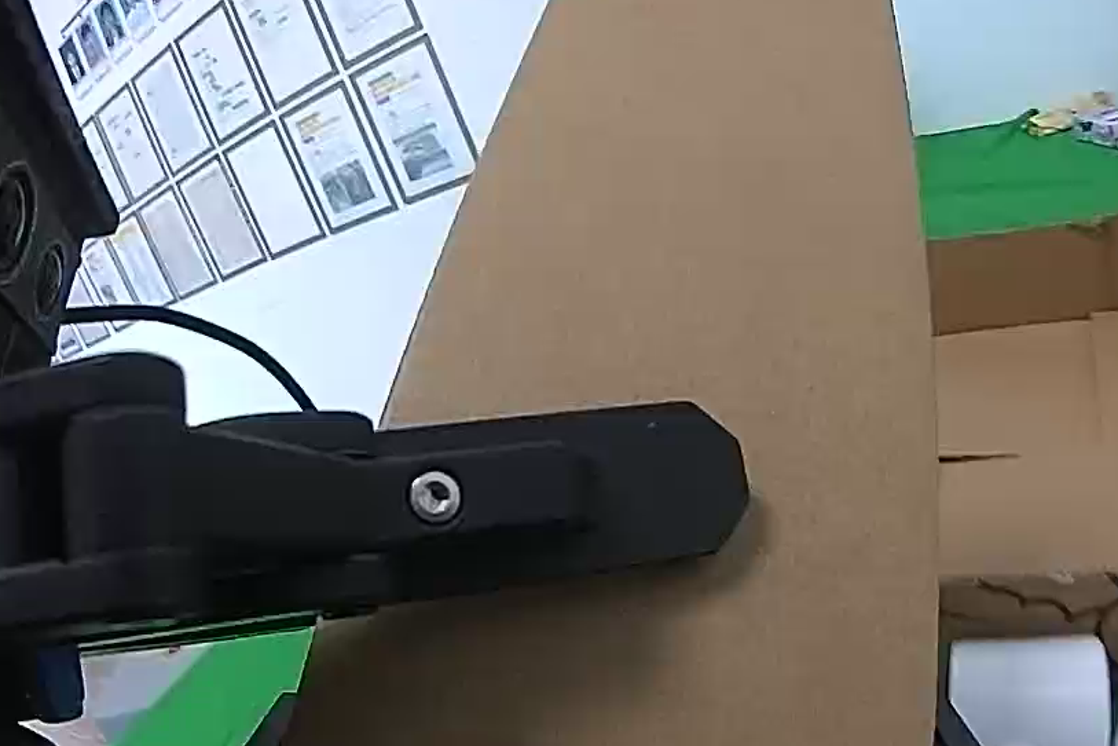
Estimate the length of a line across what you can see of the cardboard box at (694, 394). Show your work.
True size: about 8.6 cm
Edges: (403, 359), (934, 424)
Size in the image = sqrt((934 - 403)^2 + (424 - 359)^2) = 535 px
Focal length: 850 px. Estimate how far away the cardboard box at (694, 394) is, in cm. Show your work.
Distance from the camera = focal length * true size / size in the image = 850 * 8.6 / 535 = 13.7 cm
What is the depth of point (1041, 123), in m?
1.029
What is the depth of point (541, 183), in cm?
15.4
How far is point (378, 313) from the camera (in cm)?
197.7
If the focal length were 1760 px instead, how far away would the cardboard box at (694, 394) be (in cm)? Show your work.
Distance from the camera = focal length * true size / size in the image = 1760 * 8.6 / 535 = 28.3 cm
